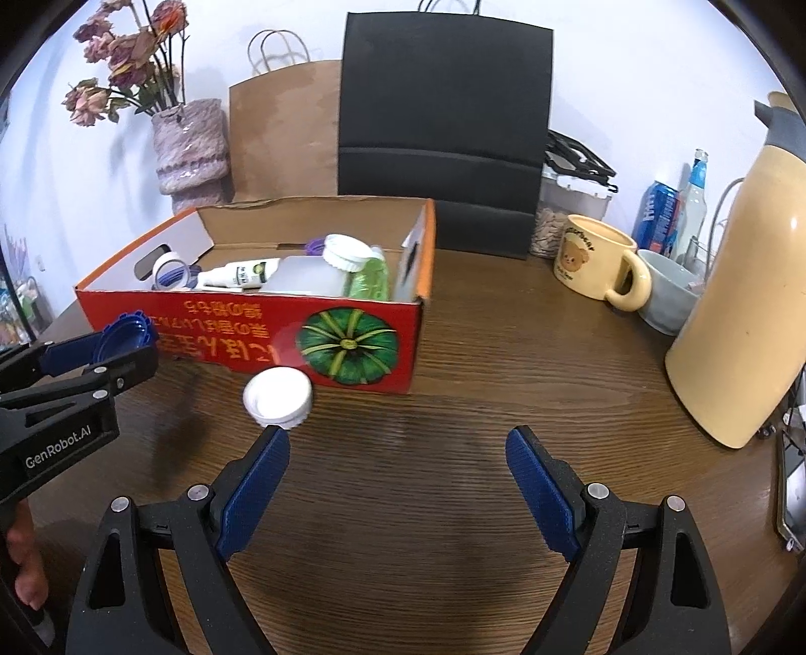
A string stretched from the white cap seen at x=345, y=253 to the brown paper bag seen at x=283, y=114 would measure 29.4 cm.
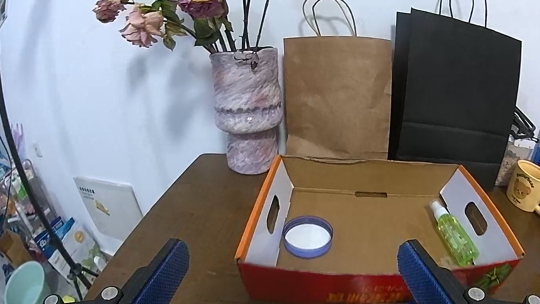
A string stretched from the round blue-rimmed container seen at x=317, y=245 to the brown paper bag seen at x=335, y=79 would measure 28.7 cm.
